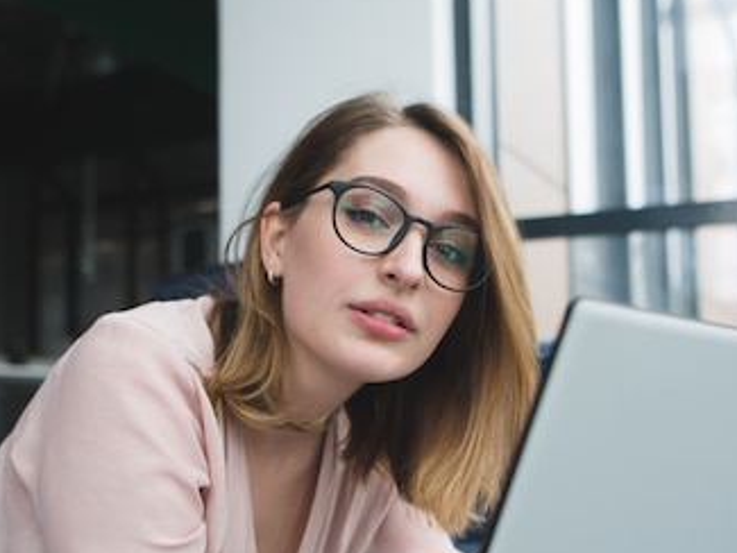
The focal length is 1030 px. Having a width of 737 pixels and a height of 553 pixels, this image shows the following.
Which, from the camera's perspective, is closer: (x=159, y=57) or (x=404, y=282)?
(x=404, y=282)

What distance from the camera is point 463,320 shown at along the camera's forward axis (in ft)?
3.89

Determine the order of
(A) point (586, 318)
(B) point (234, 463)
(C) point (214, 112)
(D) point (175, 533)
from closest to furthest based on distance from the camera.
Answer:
(A) point (586, 318) < (D) point (175, 533) < (B) point (234, 463) < (C) point (214, 112)

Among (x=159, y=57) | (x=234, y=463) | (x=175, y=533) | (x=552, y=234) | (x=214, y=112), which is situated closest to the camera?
(x=175, y=533)

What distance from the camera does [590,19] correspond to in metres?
3.05

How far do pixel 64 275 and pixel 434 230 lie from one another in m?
8.78

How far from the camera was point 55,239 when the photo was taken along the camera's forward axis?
9.50m

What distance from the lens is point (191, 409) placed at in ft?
3.26

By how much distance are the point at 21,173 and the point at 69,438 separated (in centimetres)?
946

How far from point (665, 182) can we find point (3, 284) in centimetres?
819

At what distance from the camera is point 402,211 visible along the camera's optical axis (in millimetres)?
1024

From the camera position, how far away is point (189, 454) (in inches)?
37.9

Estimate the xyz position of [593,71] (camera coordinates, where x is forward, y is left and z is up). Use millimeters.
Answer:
(3008, -638, 582)

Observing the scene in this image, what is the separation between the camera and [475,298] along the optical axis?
1152mm

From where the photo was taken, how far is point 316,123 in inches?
45.7

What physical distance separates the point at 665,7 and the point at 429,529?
1.94 m

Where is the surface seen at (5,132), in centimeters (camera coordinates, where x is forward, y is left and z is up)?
(852, 300, 119)

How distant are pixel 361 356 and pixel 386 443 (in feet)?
1.01

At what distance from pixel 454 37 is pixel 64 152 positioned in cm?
596

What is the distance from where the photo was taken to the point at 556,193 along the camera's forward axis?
2.72 metres

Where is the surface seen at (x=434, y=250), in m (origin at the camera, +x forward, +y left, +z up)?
(1.02, -0.06, 0.03)

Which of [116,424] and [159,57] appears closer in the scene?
[116,424]

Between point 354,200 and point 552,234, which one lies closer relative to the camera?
point 354,200
